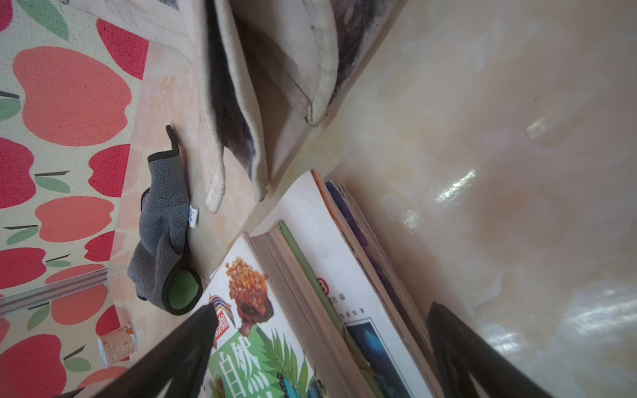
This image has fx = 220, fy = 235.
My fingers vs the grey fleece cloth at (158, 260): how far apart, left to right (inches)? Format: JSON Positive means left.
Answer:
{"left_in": 8.6}
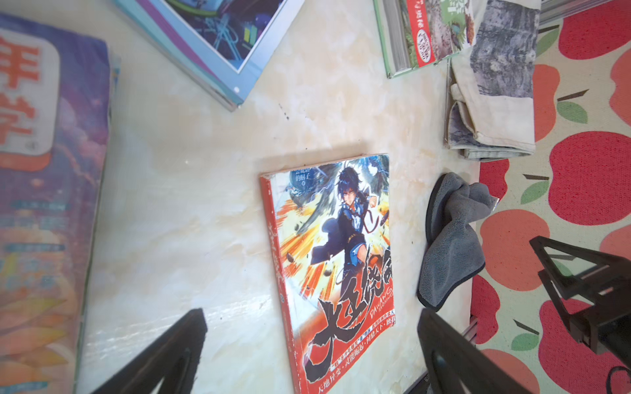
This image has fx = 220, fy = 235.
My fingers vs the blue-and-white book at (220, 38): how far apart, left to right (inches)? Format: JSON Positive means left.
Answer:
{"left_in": 2.4}
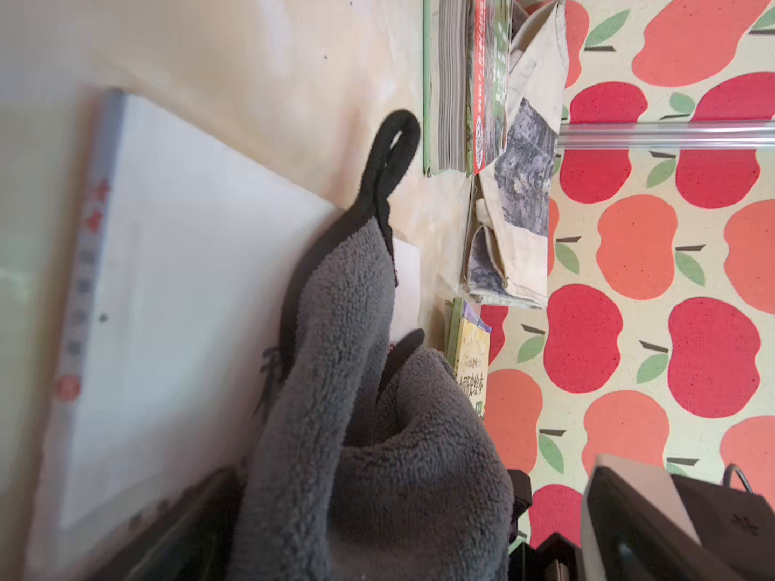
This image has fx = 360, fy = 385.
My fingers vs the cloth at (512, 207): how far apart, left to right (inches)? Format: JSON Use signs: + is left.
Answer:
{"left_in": -5.3}
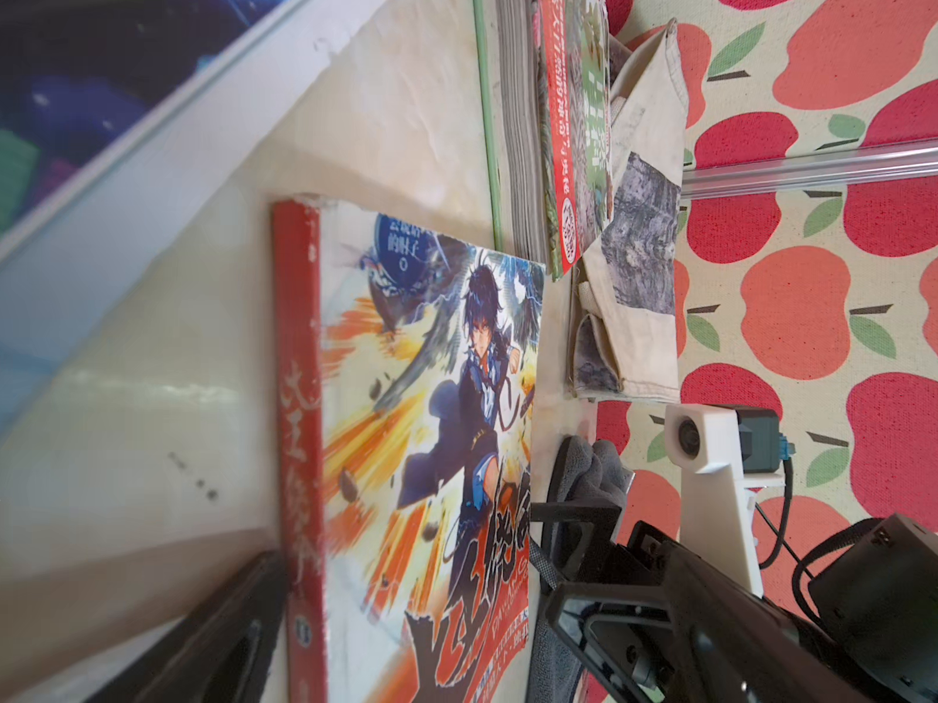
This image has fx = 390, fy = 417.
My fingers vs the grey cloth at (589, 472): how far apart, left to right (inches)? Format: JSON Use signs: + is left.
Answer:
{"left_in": -4.4}
